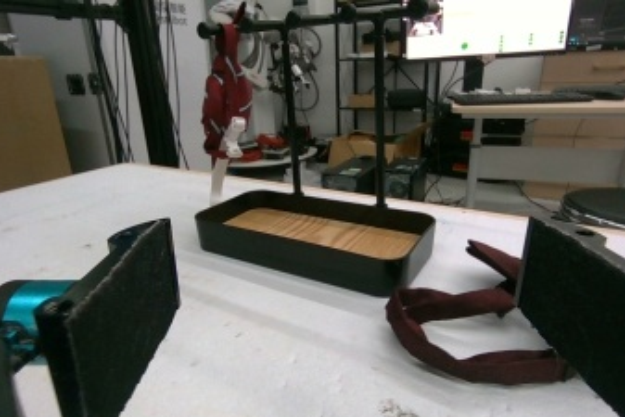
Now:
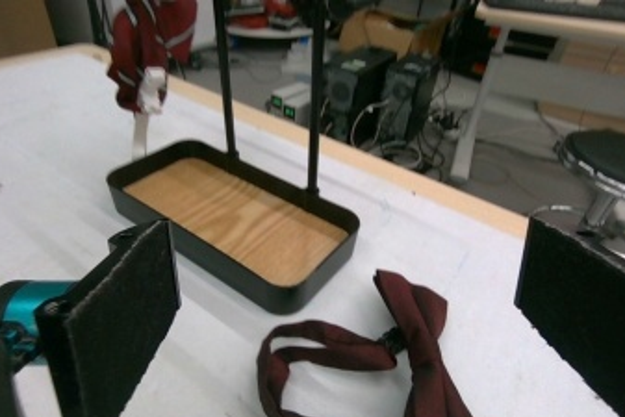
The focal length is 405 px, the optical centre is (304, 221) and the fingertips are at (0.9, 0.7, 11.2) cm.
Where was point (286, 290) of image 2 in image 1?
[395, 263]
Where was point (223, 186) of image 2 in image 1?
[295, 221]
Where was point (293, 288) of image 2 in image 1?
[401, 260]
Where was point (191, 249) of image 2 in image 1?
[290, 255]
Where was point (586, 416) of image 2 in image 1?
out of view
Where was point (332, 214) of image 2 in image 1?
[405, 219]
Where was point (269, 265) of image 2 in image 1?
[371, 252]
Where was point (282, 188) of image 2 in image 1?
[353, 210]
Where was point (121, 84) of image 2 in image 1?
[211, 131]
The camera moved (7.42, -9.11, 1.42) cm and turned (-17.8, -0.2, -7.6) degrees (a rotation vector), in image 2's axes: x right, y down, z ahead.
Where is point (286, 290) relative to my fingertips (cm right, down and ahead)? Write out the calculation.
Match in image 1: (395, 263)
Lens distortion: small
Without the rotation = (395, 263) rotated by (17.8, 0.2, 7.6) degrees = (400, 148)
Parallax in y = 148 − 290 = -142 px
Pixels from centre = 148 − 221 = -73 px
Depth = (focal length × move down − pixels from centre × move ahead) ÷ parallax = (405 × (-9.11) − (-73) × 1.42) ÷ (-142) = (-3689.55 − (-103.66)) ÷ (-142) = -3585.89 ÷ (-142) = 25.3 cm
Right of the camera = (x − centre x) × depth ÷ focal length = (286 − 304) × 25.3 ÷ 405 = -1.1 cm
Down from the camera = (y − centre y) × depth ÷ focal length = (290 − 221) × 25.3 ÷ 405 = 4.3 cm
Offset = (right, down, depth) − fingertips = (-1.1, 4.3, 25.3) − (0.9, 0.7, 11.2) = (-2.0, 3.6, 14.1) cm
Is that point where the fingertips would close? no
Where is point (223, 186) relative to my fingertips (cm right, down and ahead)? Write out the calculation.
Match in image 1: (295, 221)
Lens distortion: small
Without the rotation = (295, 221) rotated by (17.8, 0.2, 7.6) degrees = (305, 90)
Parallax in y = 90 − 186 = -96 px
Pixels from centre = 90 − 221 = -131 px
Depth = (focal length × move down − pixels from centre × move ahead) ÷ parallax = (405 × (-9.11) − (-131) × 1.42) ÷ (-96) = (-3689.55 − (-186.02)) ÷ (-96) = -3503.53 ÷ (-96) = 36.5 cm
Right of the camera = (x − centre x) × depth ÷ focal length = (223 − 304) × 36.5 ÷ 405 = -7.3 cm
Down from the camera = (y − centre y) × depth ÷ focal length = (186 − 221) × 36.5 ÷ 405 = -3.2 cm
Offset = (right, down, depth) − fingertips = (-7.3, -3.2, 36.5) − (0.9, 0.7, 11.2) = (-8.2, -3.9, 25.3) cm
Is that point where the fingertips would close? no
